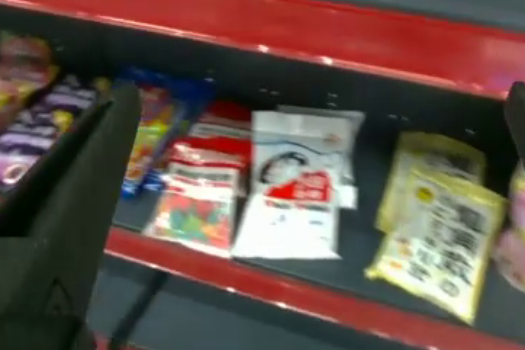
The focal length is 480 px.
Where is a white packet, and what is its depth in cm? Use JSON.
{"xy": [300, 141], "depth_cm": 70.5}
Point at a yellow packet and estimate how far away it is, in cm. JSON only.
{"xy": [435, 250], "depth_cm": 61.3}
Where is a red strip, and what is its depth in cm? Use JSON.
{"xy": [457, 55], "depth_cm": 28.4}
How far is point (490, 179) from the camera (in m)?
0.707
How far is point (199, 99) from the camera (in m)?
0.807
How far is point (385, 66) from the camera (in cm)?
29.6
